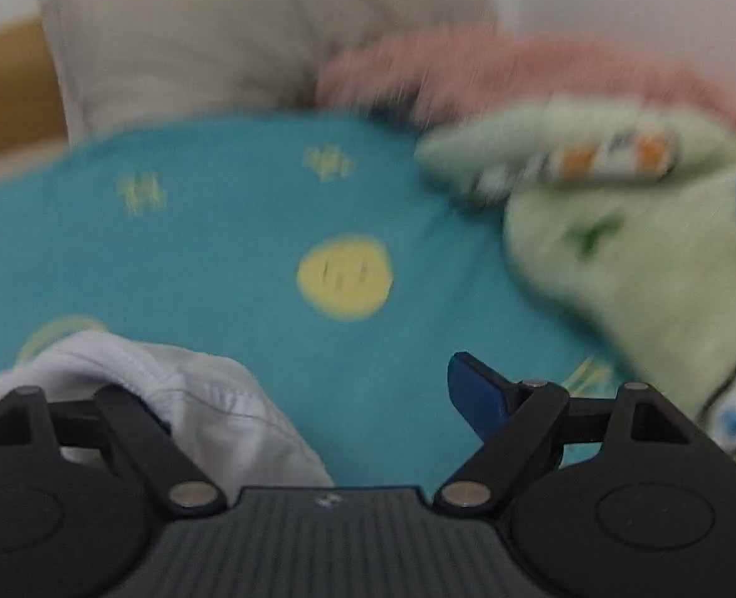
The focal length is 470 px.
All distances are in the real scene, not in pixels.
how far the point at 246,525 from the point at 370,183
Roughly is fine. Tell me briefly.
Estimated: 16 inches.
What's the distance between the point at 409,329 and the point at 420,176? Roughly is fine. Tell me briefly.
That's roughly 8 inches.
Tell me how far it is between the point at 554,271 and the point at 222,208. Roughly is fine. Tell me briefly.
11 inches
Which is farther away in this picture, the point at 420,176 or the point at 554,271? Tell me briefly.
The point at 420,176 is deeper.
how much farther is the point at 231,200 compared to the point at 409,329
Roughly is fine. Tell me briefly.
The gap is 4 inches.
